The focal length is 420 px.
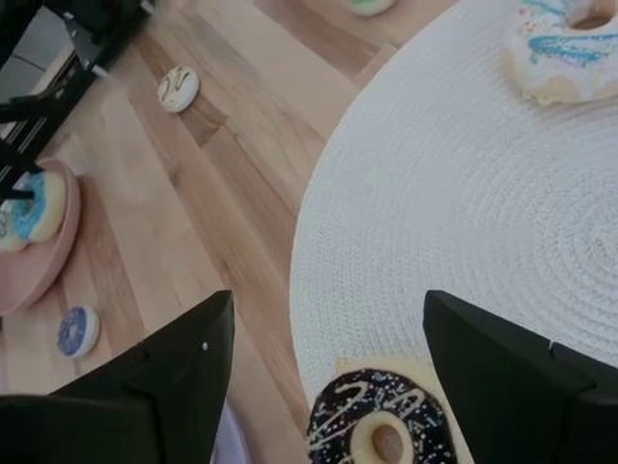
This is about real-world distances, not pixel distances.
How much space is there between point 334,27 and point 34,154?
0.488 m

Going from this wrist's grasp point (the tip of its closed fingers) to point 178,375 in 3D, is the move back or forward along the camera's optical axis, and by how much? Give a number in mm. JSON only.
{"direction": "back", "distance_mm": 43}

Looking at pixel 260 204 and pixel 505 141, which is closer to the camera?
pixel 505 141

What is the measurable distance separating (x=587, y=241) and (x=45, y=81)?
71.6cm

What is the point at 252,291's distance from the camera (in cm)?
30.1

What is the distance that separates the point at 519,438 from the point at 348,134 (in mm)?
249

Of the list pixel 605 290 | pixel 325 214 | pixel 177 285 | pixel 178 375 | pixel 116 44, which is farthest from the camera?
pixel 116 44

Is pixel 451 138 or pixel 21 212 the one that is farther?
pixel 21 212

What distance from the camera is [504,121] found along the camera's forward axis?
24.1 cm

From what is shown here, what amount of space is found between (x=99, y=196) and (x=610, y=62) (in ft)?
1.502

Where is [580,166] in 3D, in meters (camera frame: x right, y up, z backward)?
(0.134, 0.032, -0.214)

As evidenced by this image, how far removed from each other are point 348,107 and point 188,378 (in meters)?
0.268

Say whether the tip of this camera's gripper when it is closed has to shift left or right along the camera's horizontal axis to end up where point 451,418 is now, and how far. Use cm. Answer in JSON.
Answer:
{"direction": "right", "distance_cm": 5.6}

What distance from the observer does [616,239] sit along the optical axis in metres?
0.196

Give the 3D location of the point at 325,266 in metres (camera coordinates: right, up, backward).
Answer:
(0.010, -0.022, -0.274)

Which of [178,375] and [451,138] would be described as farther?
[451,138]

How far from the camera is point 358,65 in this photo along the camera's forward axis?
316 millimetres

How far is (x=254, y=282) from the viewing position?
30.3 cm

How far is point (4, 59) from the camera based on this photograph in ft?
2.453

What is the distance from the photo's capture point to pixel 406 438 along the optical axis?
0.190 metres

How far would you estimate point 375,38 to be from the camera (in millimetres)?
316

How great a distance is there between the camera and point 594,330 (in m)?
0.189

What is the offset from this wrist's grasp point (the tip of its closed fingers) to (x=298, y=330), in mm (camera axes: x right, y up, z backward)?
(-13, -43, -160)

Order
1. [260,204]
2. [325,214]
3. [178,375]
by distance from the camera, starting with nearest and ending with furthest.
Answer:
[178,375] → [325,214] → [260,204]

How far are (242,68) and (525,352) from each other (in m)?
0.377

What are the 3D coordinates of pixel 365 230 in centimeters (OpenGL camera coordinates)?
(3.5, 0.1, -26.7)

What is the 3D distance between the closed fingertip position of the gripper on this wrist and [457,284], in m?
0.138
